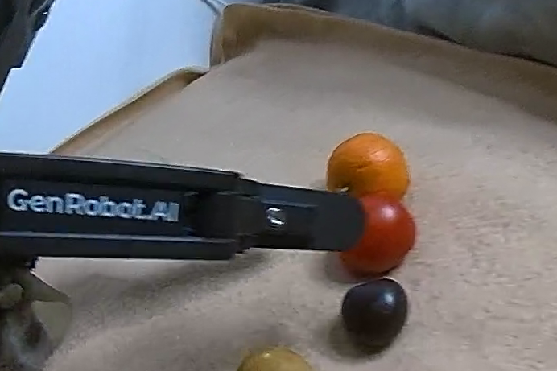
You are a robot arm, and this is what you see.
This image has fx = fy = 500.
Q: To tow the dark round fruit seen at (376, 309) further from the centre of the photo, which side of it should the rope be tied to, right or left?
A: Right
Q: Suppose the image is cut down the middle and the two halves trade places. Would the dark round fruit seen at (376, 309) then sit in the left-hand half?
A: Yes
